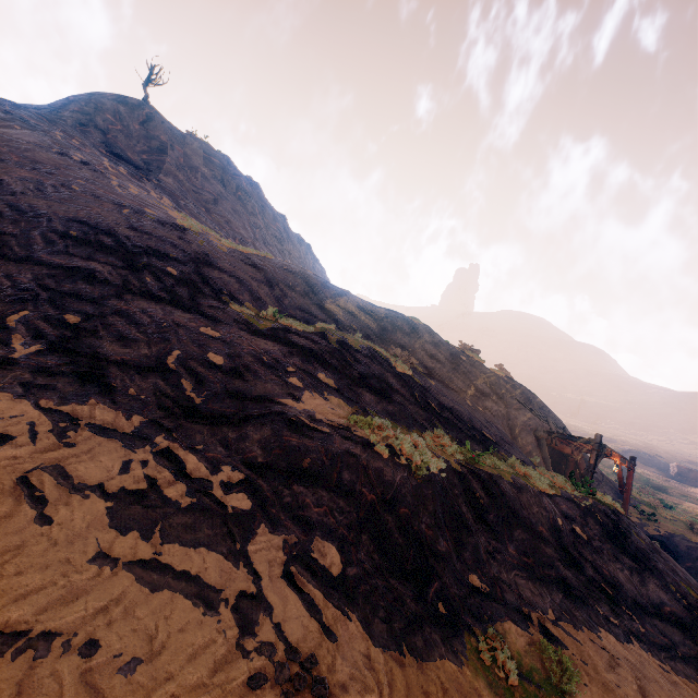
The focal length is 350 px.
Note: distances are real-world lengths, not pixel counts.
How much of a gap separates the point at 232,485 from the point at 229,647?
1.96 m

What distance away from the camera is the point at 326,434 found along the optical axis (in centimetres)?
592

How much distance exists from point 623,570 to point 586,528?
3.14 ft

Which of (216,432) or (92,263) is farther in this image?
(92,263)

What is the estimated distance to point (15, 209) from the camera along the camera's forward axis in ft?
34.7

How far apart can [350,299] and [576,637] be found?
13.0m

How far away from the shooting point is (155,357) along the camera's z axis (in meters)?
6.92

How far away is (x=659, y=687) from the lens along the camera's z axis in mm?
5117

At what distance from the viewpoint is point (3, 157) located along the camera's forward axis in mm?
13375

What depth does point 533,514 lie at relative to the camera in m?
7.32

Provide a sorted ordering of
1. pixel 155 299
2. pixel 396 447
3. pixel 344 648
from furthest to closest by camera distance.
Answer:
pixel 155 299, pixel 396 447, pixel 344 648

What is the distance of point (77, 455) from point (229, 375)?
10.1 feet

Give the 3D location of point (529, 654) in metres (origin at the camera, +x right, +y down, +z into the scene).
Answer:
(2.38, 4.03, 4.60)

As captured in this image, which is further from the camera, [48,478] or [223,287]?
[223,287]

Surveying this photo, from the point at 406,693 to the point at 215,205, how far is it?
3109 cm

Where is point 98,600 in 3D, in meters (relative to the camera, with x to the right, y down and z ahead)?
(-2.08, 2.09, 2.90)

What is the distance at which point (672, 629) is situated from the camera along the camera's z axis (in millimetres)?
6922

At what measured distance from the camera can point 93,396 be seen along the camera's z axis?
5410mm

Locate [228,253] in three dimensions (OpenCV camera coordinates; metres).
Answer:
(-4.77, -3.77, 13.80)

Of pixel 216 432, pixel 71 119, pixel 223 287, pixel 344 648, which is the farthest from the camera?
pixel 71 119

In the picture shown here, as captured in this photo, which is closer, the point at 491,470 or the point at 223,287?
the point at 491,470

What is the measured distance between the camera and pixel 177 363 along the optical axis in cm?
693

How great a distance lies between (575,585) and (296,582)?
229 inches
